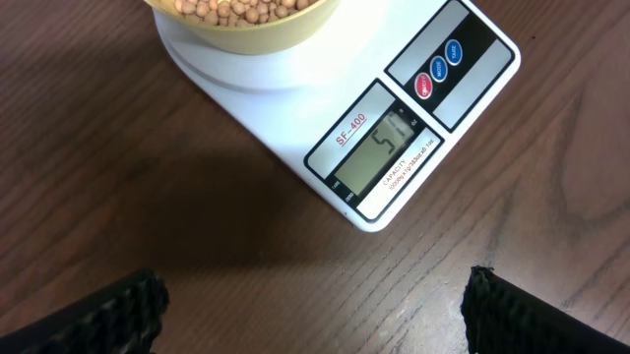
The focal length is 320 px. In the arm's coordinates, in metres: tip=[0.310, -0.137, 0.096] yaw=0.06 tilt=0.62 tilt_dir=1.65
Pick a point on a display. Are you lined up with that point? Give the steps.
Display: at (388, 138)
Going straight down, the gripper lands at: (318, 261)
Gap right in the image ≈ 0.039 m
Gap up in the image ≈ 0.070 m
Image right, in the arm's axes = (cos(yaw), sin(yaw)) = (cos(0.06), sin(0.06)) = (0.998, 0.060)
Image up, in the arm's axes = (-sin(yaw), cos(yaw)) = (-0.060, 0.998)
Move = gap right * image right + gap up * image up = 0.039 * (0.998, 0.060) + 0.070 * (-0.060, 0.998) = (0.035, 0.072) m
Goal = tip + move = (0.310, -0.137) + (0.035, 0.072) = (0.345, -0.065) m
Length of the move = sqrt(0.035^2 + 0.072^2) = 0.080 m
Lined up (within 0.02 m)? 0.080 >= 0.02, so no
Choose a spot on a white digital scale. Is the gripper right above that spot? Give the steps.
White digital scale: at (361, 102)
Going straight down, the gripper lands at: (318, 261)
Gap right in the image ≈ 0.024 m
Gap up in the image ≈ 0.090 m
Image right, in the arm's axes = (cos(yaw), sin(yaw)) = (cos(0.06), sin(0.06)) = (0.998, 0.060)
Image up, in the arm's axes = (-sin(yaw), cos(yaw)) = (-0.060, 0.998)
Move = gap right * image right + gap up * image up = 0.024 * (0.998, 0.060) + 0.090 * (-0.060, 0.998) = (0.019, 0.091) m
Goal = tip + move = (0.310, -0.137) + (0.019, 0.091) = (0.329, -0.046) m
Length of the move = sqrt(0.019^2 + 0.091^2) = 0.093 m
Lined up (within 0.02 m)? 0.093 >= 0.02, so no
